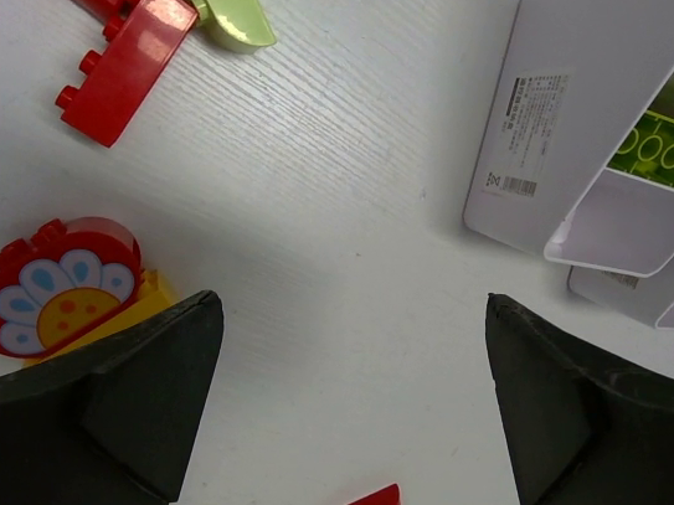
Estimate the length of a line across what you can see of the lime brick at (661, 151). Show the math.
Real size ~ 3.4 cm
Opposite edges: (650, 182), (673, 119)
Size in pixels = sqrt((673 - 650)**2 + (182 - 119)**2) = 67 px
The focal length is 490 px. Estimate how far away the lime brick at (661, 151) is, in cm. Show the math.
Depth = focal length * real size / size in pixels = 490 * 3.4 / 67 = 24.9 cm
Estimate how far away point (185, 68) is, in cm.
21.8
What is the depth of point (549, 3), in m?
0.26
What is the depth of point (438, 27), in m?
0.26
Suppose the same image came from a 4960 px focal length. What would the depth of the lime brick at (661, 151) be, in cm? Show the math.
Depth = focal length * real size / size in pixels = 4960 * 3.4 / 67 = 251.7 cm
